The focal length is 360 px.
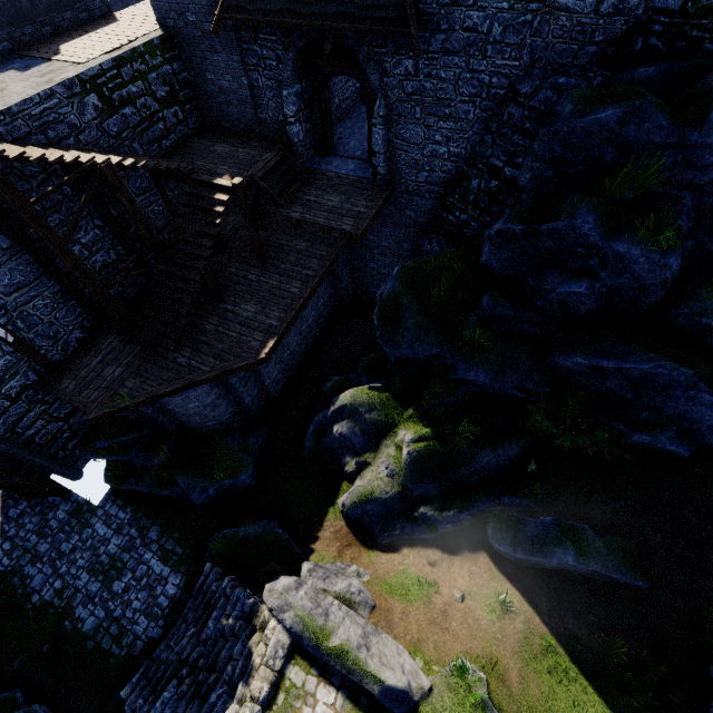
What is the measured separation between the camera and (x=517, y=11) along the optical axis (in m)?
8.10

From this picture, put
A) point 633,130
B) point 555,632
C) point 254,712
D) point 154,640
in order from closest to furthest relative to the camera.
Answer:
1. point 633,130
2. point 254,712
3. point 555,632
4. point 154,640

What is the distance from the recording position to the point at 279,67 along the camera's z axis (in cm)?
1121

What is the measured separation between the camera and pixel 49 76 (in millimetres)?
9688

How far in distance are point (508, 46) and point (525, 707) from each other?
49.2ft

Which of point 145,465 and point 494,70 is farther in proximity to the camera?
point 145,465

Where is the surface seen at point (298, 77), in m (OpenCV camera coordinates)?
(-1.89, -9.03, 11.54)

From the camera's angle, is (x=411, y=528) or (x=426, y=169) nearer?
(x=411, y=528)

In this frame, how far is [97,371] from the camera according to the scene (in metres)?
11.5

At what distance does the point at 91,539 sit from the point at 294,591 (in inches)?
334

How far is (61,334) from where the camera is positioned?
1147 cm

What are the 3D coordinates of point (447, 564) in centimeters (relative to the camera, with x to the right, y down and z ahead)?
(270, 619, 1062)

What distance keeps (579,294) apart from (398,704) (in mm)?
9704

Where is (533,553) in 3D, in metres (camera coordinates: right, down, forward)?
(4.71, 5.24, 9.50)

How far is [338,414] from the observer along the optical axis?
12.1 m

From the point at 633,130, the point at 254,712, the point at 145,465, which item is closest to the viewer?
the point at 633,130

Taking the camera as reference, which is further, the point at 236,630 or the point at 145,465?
the point at 145,465

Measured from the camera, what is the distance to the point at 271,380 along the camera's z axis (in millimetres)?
14047

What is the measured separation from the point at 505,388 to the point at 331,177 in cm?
947

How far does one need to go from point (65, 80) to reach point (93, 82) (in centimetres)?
77

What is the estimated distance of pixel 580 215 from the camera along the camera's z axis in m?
7.50

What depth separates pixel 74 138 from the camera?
10078mm

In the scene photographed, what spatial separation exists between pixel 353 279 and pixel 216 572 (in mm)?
12863
